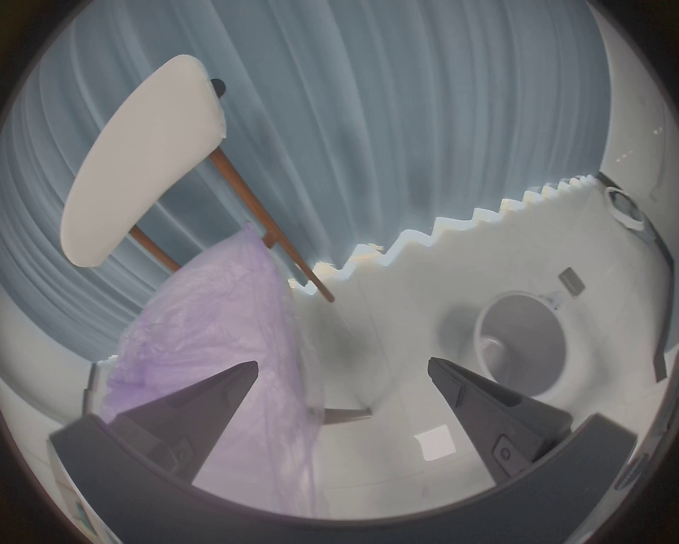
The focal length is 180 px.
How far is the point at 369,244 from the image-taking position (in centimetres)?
70.2

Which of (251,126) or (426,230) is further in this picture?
(426,230)

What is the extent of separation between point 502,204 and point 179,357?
4.234 feet

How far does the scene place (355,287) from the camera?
729 mm

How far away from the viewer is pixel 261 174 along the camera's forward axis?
0.42 m

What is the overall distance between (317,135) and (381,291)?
0.55 metres

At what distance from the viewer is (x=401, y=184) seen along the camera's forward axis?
567 millimetres

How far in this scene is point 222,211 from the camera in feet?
1.62

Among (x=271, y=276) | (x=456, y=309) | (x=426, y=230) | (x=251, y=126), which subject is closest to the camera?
(x=271, y=276)

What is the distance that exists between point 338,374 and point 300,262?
0.37 metres

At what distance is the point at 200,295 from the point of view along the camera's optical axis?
0.23 m

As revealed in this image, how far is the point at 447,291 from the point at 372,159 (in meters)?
0.51

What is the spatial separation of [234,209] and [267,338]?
0.47 m

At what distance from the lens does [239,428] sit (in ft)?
0.42

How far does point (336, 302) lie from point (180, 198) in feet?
2.08

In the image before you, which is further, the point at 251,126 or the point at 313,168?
the point at 313,168

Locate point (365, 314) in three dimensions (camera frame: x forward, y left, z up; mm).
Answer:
(645, -95, -148)

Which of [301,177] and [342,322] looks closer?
[301,177]

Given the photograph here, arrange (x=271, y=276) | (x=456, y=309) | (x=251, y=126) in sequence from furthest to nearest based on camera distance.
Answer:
(x=456, y=309)
(x=251, y=126)
(x=271, y=276)

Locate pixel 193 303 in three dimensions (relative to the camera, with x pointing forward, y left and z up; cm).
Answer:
(22.8, 21.8, -4.5)

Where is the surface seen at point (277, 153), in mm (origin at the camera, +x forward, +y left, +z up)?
(359, 142, 271)

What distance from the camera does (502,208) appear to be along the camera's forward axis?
29.34 inches

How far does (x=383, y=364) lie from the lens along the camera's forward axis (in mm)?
521
